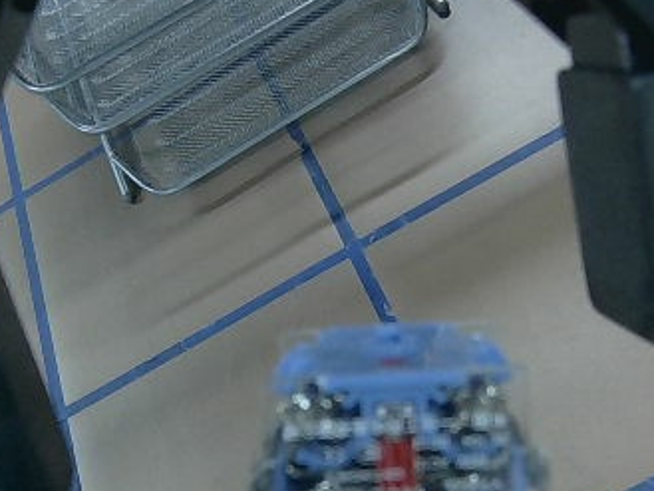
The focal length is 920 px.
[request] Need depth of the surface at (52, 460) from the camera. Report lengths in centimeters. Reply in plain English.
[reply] Close to 12.5 centimetres.
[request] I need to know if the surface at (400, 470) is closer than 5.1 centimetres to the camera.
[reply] no
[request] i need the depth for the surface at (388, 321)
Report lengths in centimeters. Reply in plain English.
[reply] 58.7 centimetres, roughly.
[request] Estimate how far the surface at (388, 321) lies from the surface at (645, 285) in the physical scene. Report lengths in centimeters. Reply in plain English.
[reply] Approximately 45.9 centimetres.
